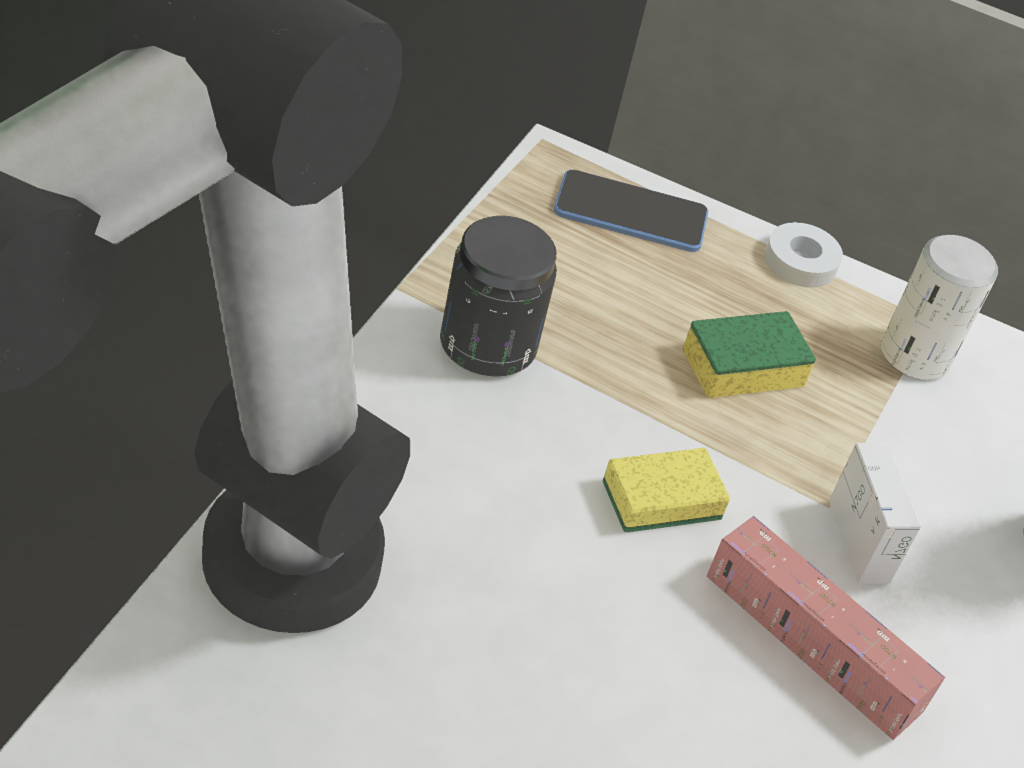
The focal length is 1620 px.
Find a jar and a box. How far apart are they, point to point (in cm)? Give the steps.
Jar: pixel (498, 295), depth: about 129.8 cm
Box: pixel (824, 627), depth: about 118.2 cm
Difference in the image plane: about 34.5 cm
Depth difference = 129.8 - 118.2 = 11.6 cm
Total distance = sqrt(difference in the image plane^2 + depth difference^2) = sqrt(34.5^2 + 11.6^2) = 36.4 cm
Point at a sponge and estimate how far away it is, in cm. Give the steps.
Location: (748, 354)
Edges: (688, 360), (808, 346)
Apparent size = sqrt((808 - 688)^2 + (360 - 346)^2) = 121 px
Physical size: about 10.5 cm
Distance = focal length * physical size / apparent size = 1620 * 10.5 / 121 = 140.6 cm
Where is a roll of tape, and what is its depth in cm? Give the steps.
Location: (797, 264)
Edges: (768, 241), (837, 268)
Apparent size = sqrt((837 - 768)^2 + (268 - 241)^2) = 74 px
Physical size: about 6.9 cm
Distance = focal length * physical size / apparent size = 1620 * 6.9 / 74 = 151.1 cm
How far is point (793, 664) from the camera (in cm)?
121.3
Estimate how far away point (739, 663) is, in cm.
120.6
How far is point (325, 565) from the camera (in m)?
1.16
